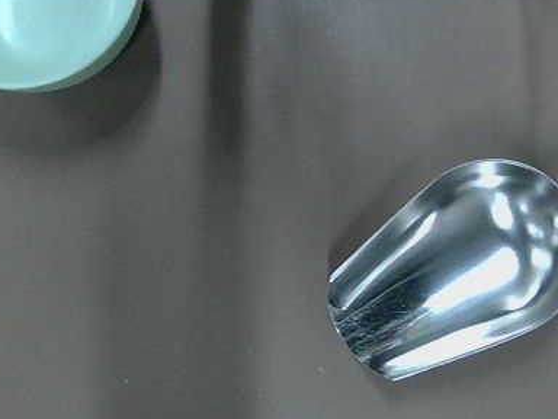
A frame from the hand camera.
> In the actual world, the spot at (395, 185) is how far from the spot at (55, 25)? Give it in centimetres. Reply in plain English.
The direct distance between the spot at (395, 185) and the spot at (55, 25) works out to 22.8 centimetres.
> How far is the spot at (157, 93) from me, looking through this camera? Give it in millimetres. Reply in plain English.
From where the picture was taken, the spot at (157, 93) is about 421 millimetres away.
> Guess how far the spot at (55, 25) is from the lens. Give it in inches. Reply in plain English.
The distance from the camera to the spot at (55, 25) is 16.7 inches.
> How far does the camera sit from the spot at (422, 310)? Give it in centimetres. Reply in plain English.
In camera coordinates, the spot at (422, 310) has a depth of 37.3 centimetres.
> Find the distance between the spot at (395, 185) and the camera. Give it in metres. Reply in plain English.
Relative to the camera, the spot at (395, 185) sits at a depth of 0.403 metres.
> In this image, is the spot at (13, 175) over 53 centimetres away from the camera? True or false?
false
